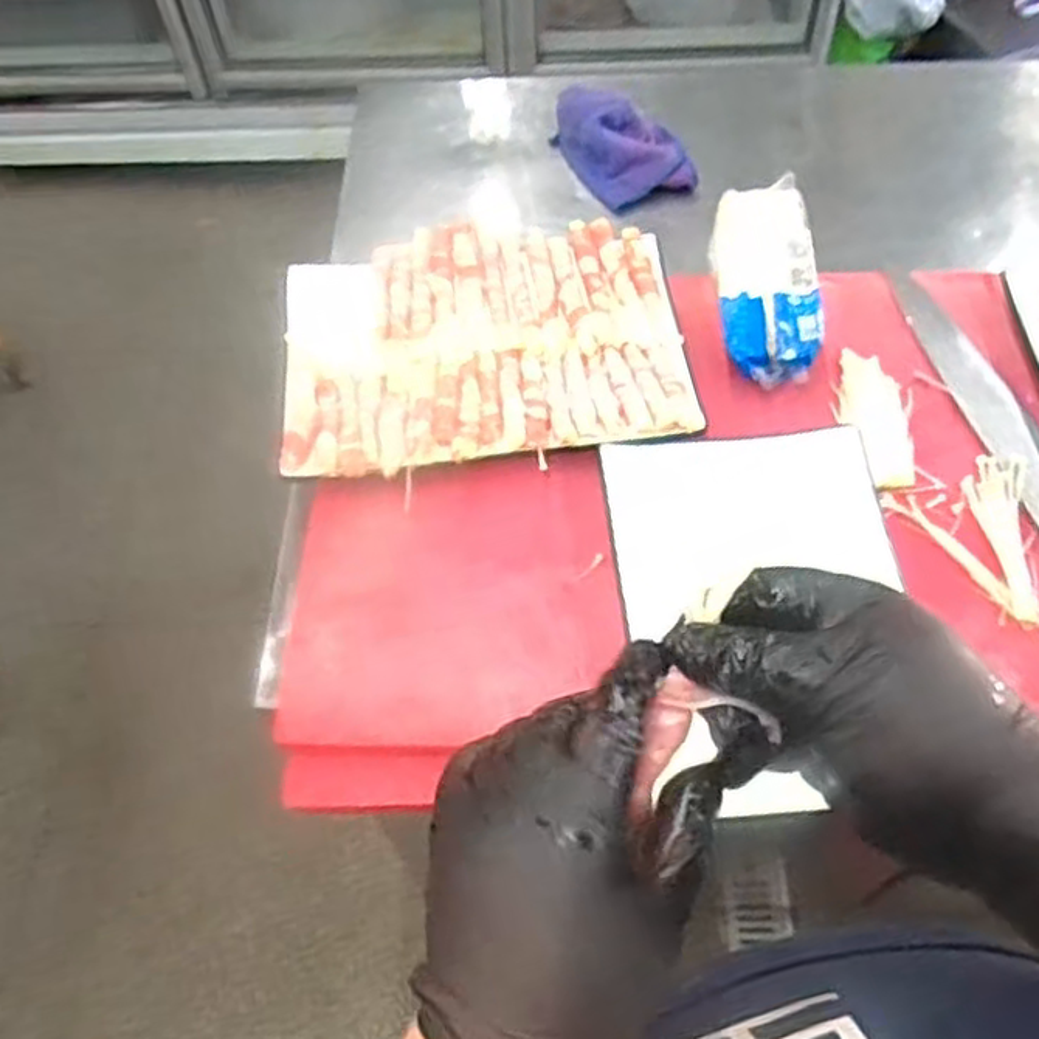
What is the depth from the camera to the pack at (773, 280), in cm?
72.3
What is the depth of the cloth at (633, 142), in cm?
89.6
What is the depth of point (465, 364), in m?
0.68
